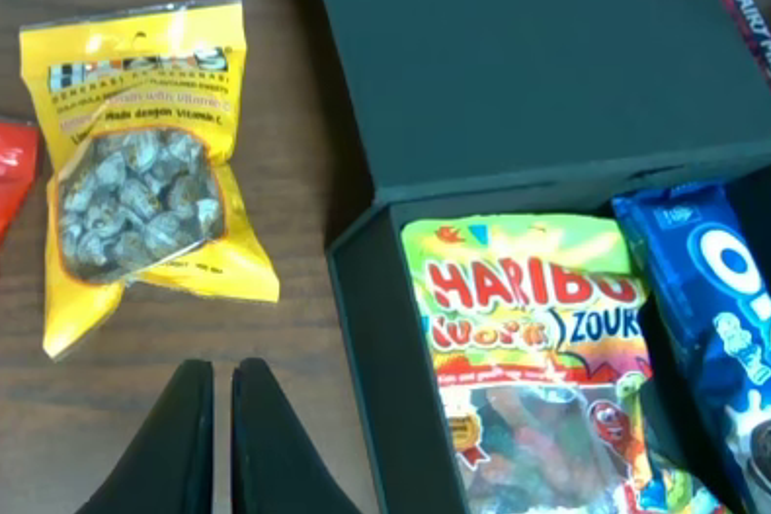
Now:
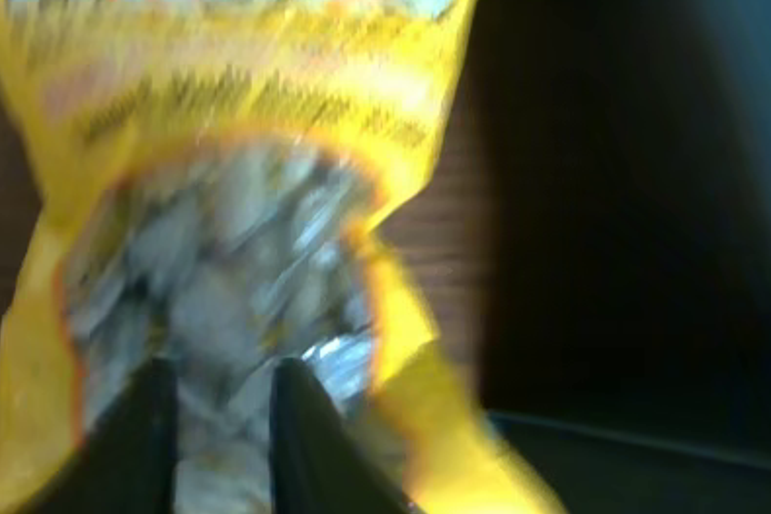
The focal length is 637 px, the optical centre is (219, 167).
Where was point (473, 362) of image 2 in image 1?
[325, 230]
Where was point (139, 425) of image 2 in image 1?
on the gripper
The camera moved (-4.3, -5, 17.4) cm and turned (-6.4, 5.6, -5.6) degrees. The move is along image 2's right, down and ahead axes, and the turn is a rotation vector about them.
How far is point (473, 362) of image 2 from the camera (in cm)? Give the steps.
Same point in image 1: (325, 230)
Lens distortion: small
With the camera's turn undone = (325, 230) rotated by (6.4, -5.6, 5.6) degrees = (258, 165)
Shift in x = 258 − 473 = -215 px
Pixels from centre = 258 − 219 = 39 px
Depth = (focal length × move right − pixels from centre × move ahead) / shift = (637 × (-4.3) − 39 × 17.4) / (-215) = (-2739.1 − 678.6) / (-215) = -3417.7 / (-215) = 15.9 cm
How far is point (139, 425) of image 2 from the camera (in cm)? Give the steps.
Same point in image 1: it moves with the camera, so can't triangulate
Depth by eye ≈ 7.7 cm
